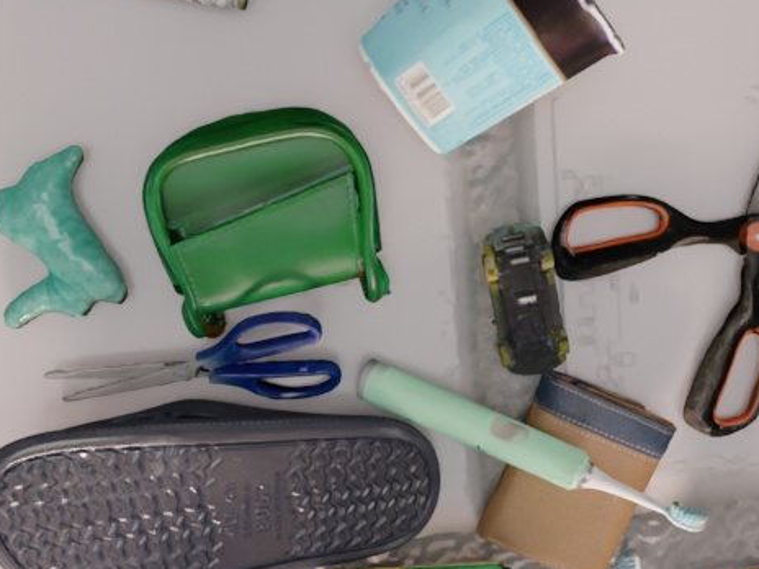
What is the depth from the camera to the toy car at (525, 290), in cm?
89.7
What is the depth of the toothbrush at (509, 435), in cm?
89.5
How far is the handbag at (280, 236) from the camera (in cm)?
85.9
